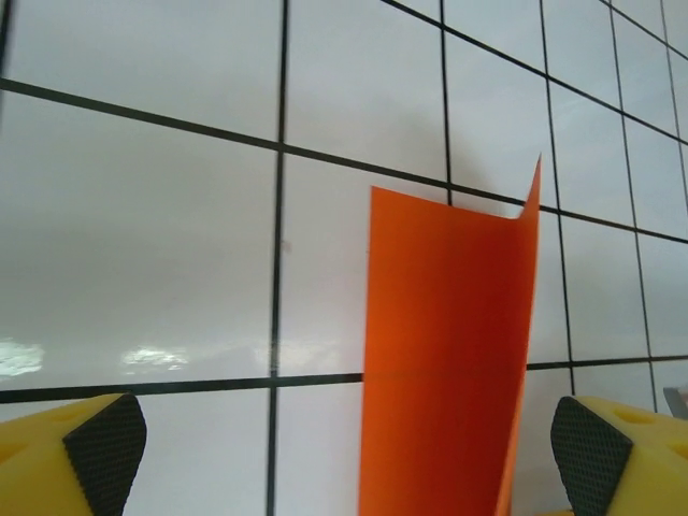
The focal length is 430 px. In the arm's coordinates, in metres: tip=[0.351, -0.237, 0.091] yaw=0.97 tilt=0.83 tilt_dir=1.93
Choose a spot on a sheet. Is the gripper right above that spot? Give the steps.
Sheet: at (446, 356)
Spot straight below the gripper: (233, 384)
Gap right in the picture ≈ 0.110 m
Gap up in the picture ≈ 0.009 m
Picture right, in the arm's axes = (cos(yaw), sin(yaw)) = (cos(0.97), sin(0.97)) = (0.565, 0.825)
Picture up, in the arm's axes = (-sin(yaw), cos(yaw)) = (-0.825, 0.565)
Move = gap right × picture right + gap up × picture up = 0.110 × (0.565, 0.825) + 0.009 × (-0.825, 0.565) = (0.055, 0.096) m
Target = tip + move = (0.351, -0.237) + (0.055, 0.096) = (0.406, -0.141) m
Length of the move = √(0.055² + 0.096²) = 0.111 m
Lined up (within 0.02 m)? 0.111 ≥ 0.02, so no
